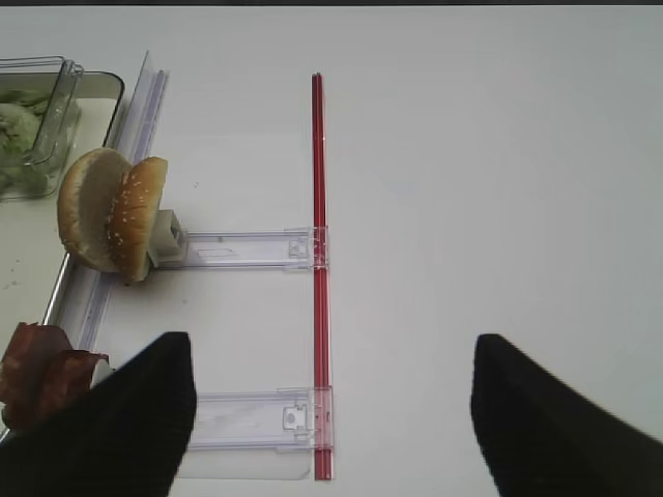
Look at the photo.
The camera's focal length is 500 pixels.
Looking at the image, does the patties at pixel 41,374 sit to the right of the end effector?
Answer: No.
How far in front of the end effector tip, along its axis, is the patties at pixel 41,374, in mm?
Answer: 140
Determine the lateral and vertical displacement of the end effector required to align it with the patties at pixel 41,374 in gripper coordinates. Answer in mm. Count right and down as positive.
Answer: -163, 105
